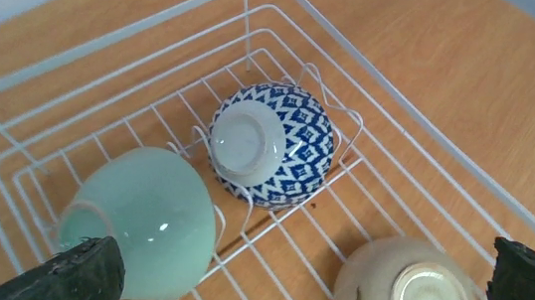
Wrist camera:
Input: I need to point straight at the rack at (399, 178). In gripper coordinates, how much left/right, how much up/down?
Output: 10.0 centimeters right; 15.9 centimeters down.
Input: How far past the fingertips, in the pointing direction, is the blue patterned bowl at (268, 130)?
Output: 19.6 centimeters.
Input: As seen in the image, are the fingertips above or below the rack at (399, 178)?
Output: Below.
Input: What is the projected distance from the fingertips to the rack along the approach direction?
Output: 27.7 centimeters.
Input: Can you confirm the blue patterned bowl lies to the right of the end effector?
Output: No.
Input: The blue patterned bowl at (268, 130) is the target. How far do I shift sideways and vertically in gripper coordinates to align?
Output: 2.8 centimeters left; 6.2 centimeters down.
